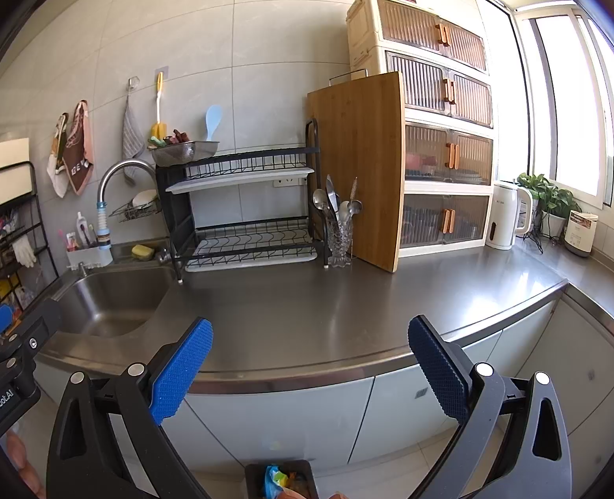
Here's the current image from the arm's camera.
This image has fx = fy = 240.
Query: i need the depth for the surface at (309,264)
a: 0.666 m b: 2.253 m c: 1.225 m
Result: a
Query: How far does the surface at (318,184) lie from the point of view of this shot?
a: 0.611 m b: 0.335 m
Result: a
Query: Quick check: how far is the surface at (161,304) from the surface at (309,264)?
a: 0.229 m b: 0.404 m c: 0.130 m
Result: b
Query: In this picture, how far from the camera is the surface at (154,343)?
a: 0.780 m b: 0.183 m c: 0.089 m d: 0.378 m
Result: d
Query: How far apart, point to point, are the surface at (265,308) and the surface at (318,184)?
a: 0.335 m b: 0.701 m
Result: a
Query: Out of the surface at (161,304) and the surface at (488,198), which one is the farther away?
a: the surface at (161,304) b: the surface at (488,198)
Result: b
